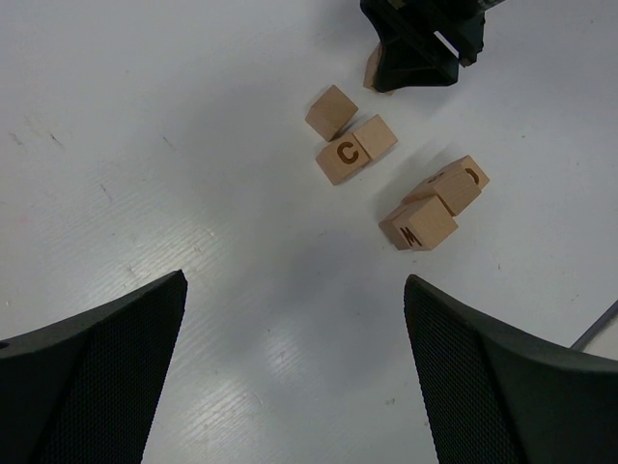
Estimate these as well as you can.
Estimate depth: the point at column 391, row 109.
Approximately 35.8 cm.

If I drew a straight line from the point at column 59, row 217 to the point at column 391, row 109, how long would it be?
approx 30.3 cm

Estimate how far from the lens the point at column 194, row 383 is.
Estimated at 30.7 cm.

depth from camera for the point at column 59, row 217
Looks like 29.9 cm.

The point at column 113, row 401 and the point at column 194, row 383: distance?
Straight line: 23.0 cm.

What's the distance between the point at column 515, row 111 and the point at column 574, row 176?
roughly 9.2 cm

Please report the distance between the lens and the point at column 160, row 421.
Somewhere near 30.0 cm.

Guess how far the point at column 515, row 111 is from the lens.
38.3 cm.

